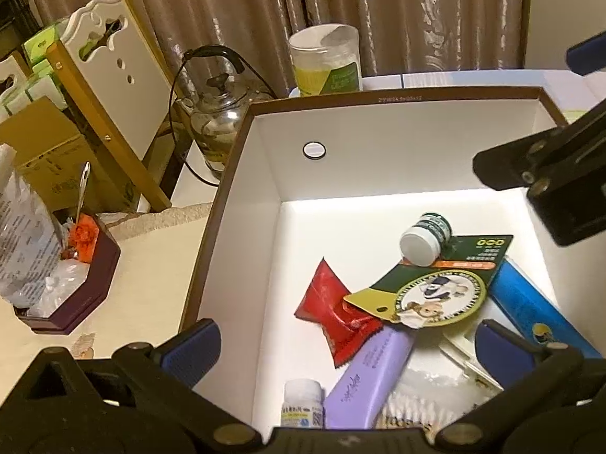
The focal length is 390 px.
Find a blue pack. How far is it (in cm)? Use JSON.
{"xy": [539, 314], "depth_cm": 24.8}
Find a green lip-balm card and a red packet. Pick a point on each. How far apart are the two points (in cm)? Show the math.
Green lip-balm card: pixel (439, 293), depth ≈ 25.9 cm
Red packet: pixel (335, 309), depth ≈ 27.0 cm
Offset across the image ≈ 7.3 cm
Depth offset = 27.0 - 25.9 = 1.1 cm
Total distance = sqrt(offset across the image^2 + depth offset^2) = sqrt(7.3^2 + 1.1^2) = 7.4 cm
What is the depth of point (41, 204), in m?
0.690
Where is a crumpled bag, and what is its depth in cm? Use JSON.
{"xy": [16, 241], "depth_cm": 63.2}
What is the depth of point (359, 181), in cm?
36.3
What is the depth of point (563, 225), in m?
0.093
